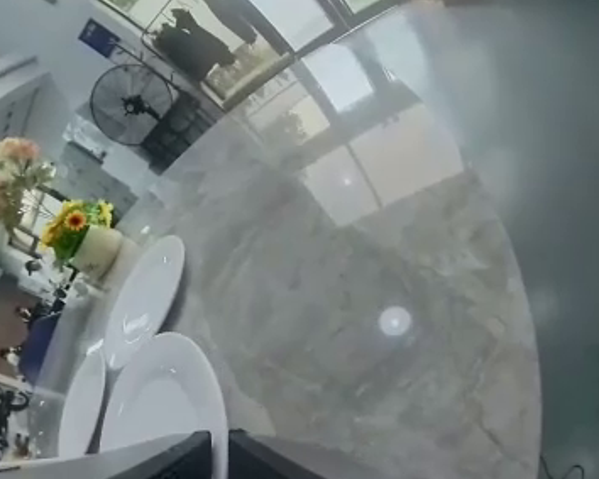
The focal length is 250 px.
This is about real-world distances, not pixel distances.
spatial distance the spot at (105, 366) to the spot at (418, 264)	29.1 cm.
the spot at (322, 300) depth value	12.2 cm.
the spot at (418, 264) distance to camera	10.8 cm.
